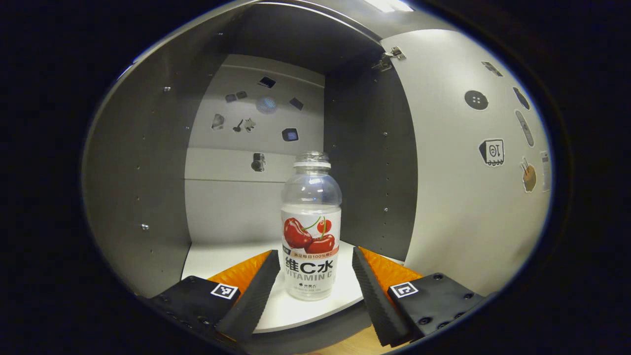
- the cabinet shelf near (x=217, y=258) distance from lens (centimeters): 24
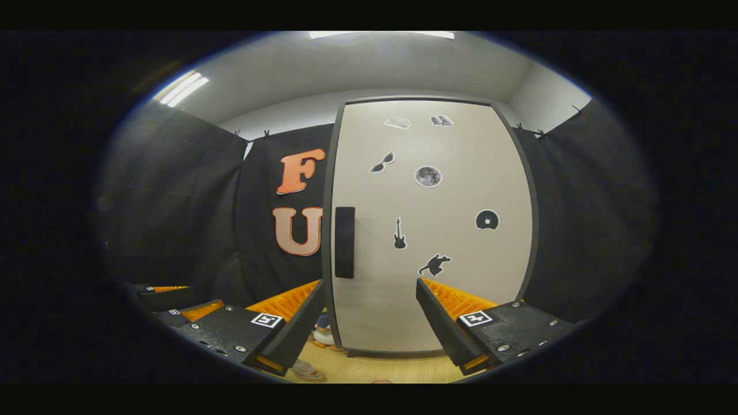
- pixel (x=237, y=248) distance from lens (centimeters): 87
